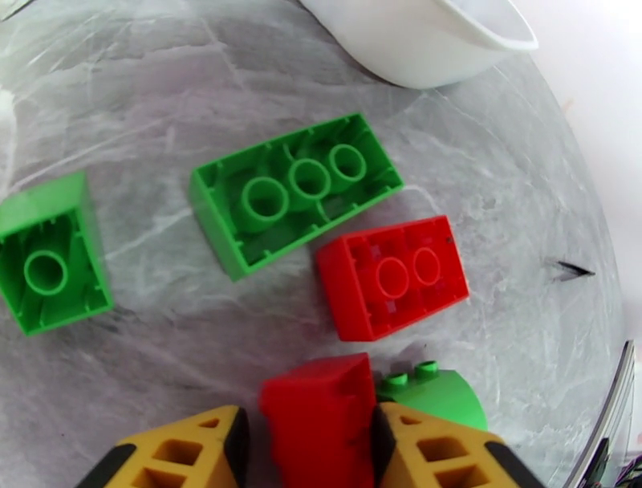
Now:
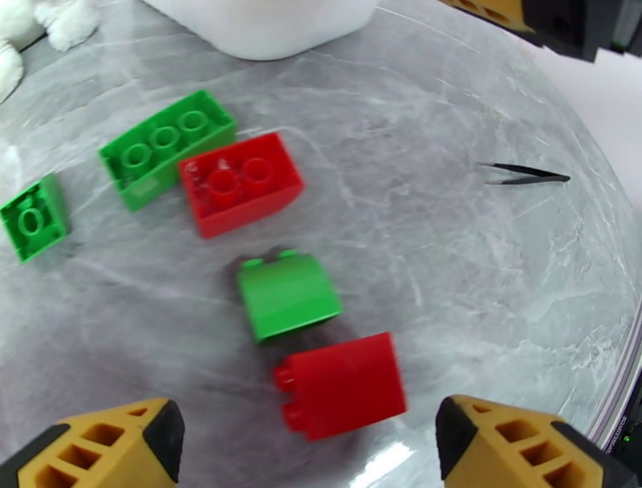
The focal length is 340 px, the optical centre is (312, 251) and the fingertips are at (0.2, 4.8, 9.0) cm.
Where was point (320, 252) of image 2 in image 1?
[442, 354]
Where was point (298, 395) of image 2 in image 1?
out of view
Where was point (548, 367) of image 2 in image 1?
[553, 445]
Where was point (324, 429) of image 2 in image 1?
out of view
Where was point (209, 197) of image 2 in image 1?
[374, 295]
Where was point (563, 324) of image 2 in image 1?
[568, 409]
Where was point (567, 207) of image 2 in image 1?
[588, 301]
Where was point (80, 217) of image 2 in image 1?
[129, 263]
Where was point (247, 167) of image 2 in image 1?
[416, 259]
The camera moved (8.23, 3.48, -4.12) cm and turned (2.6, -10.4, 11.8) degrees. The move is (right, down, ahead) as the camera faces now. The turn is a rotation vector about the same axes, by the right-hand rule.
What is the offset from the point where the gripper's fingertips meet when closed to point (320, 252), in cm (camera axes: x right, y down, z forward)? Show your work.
Match in image 1: (442, 354)
Lens distortion: small
With the camera's turn undone = (442, 354) rotated by (-2.6, 10.4, -11.8) degrees = (544, 343)
Shift in x = 544 - 320 = 224 px
Pixels from centre = 544 - 312 = 232 px
Depth = (focal length · move right - pixels from centre · move ahead) / shift = (340 · 8.23 - 232 · (-4.12)) / 224 = (2798.2 - (-955.84)) / 224 = 3754.04 / 224 = 16.8 cm
Right of the camera = (x - centre x) · depth / focal length = (320 - 312) · 16.8 / 340 = 0.4 cm
Down from the camera = (y - centre y) · depth / focal length = (252 - 251) · 16.8 / 340 = 0.0 cm
From the fingertips = (right, down, depth) - fingertips = (0.4, 0.0, 16.8) - (0.2, 4.8, 9.0) = (0.2, -4.8, 7.8) cm
If I closed now, would that point be between the fingertips? no
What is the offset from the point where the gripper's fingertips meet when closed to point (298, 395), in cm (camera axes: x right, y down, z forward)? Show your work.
Match in image 1: out of view, so can't triangulate
Depth by eye ≈ 10.6 cm
Right of the camera ≈ -0.5 cm
Down from the camera ≈ 4.8 cm
From the fingertips = (right, down, depth) - fingertips = (-0.5, 4.8, 10.6) - (0.2, 4.8, 9.0) = (-0.7, 0.0, 1.6) cm
If I closed now, would that point be between the fingertips? maybe
